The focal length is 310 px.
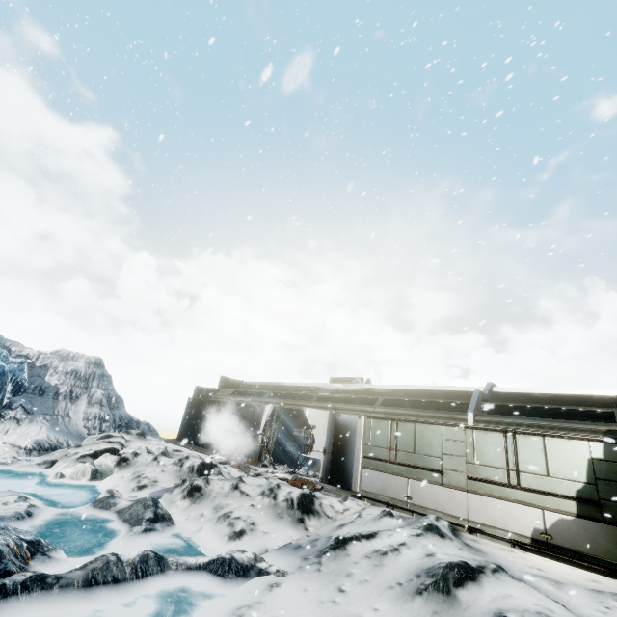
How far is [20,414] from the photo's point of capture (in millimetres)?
16297

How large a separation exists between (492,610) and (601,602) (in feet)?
7.68

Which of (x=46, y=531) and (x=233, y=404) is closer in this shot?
(x=46, y=531)

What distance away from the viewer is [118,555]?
5.93 metres

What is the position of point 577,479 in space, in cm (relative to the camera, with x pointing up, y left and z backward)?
(-425, -669, -766)

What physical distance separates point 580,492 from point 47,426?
22.8m

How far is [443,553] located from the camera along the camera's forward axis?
6.34 metres

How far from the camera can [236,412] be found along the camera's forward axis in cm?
1745

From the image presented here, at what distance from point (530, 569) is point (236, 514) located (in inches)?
277

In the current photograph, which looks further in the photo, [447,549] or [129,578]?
[447,549]

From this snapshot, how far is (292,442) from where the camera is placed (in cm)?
2472

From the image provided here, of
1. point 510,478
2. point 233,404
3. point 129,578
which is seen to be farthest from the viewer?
point 233,404

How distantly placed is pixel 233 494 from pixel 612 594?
29.3 feet

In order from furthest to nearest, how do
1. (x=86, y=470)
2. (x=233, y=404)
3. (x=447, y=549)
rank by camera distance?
(x=233, y=404)
(x=86, y=470)
(x=447, y=549)

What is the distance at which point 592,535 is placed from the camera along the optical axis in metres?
7.17

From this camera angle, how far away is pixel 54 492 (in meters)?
10.5

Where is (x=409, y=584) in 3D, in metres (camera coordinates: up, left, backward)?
(-5.01, -1.83, -5.60)

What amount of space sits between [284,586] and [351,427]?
7023mm

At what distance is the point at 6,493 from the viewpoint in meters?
8.70

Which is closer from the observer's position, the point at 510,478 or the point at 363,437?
the point at 510,478

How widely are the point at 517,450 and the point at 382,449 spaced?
4.22 metres

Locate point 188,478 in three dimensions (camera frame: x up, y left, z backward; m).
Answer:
(-6.38, 4.50, -11.56)

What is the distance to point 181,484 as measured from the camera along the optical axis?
34.6 ft
